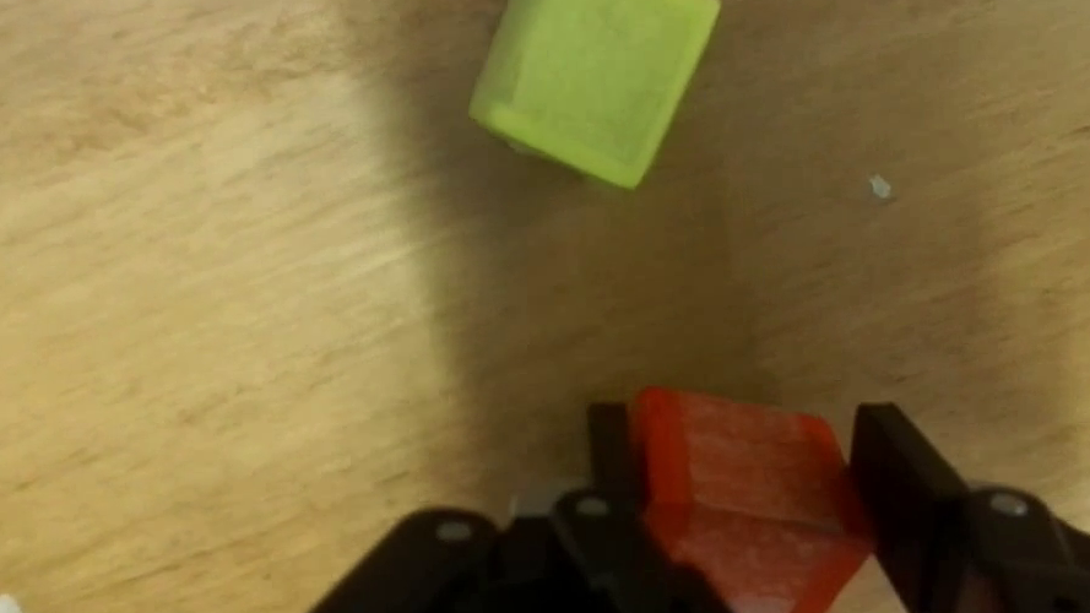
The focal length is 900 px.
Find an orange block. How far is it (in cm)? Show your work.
Position in the image: (764, 481)
Endpoints: (643, 391), (848, 582)
Size in the image = √((848 - 643)² + (582 - 391)²) = 280 px
True size ≈ 4.8 cm
Distance = focal length × true size / size in the image = 900 × 4.8 / 280 = 15.4 cm
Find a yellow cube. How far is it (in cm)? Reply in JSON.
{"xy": [605, 69], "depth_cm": 14.0}
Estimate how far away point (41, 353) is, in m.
0.179
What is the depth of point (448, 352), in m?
0.181
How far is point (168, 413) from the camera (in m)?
0.183
